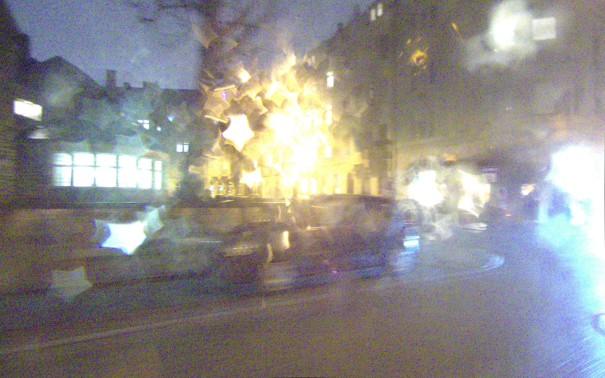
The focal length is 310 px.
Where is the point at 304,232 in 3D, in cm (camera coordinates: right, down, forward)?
(-1, 60, 471)

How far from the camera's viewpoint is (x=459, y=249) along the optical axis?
843cm

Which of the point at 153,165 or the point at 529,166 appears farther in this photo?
the point at 153,165

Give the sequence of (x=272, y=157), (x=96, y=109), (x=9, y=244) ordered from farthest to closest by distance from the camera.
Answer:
(x=272, y=157) → (x=96, y=109) → (x=9, y=244)

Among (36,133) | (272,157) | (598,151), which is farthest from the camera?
(272,157)

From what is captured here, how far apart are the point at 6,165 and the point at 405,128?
2653 cm

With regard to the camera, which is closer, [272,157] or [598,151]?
[598,151]

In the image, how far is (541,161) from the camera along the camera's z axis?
16257 mm

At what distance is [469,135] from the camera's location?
1911cm

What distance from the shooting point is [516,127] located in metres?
16.1

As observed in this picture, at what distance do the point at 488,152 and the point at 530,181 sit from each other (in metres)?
3.11

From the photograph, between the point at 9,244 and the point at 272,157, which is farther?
the point at 272,157

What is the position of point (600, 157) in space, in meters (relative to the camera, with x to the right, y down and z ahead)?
(18.53, -2.05, 19.45)

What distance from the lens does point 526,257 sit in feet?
24.9

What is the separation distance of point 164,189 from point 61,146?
7814 millimetres

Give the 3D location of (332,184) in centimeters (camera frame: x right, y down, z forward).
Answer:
(295, -73, 3245)

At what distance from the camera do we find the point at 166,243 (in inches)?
281

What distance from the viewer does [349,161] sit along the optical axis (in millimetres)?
28295

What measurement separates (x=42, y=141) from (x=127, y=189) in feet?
20.7

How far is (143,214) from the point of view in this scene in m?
7.18

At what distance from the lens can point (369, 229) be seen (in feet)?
17.5

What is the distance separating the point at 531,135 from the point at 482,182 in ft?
10.8

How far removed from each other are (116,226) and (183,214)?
1.38 m
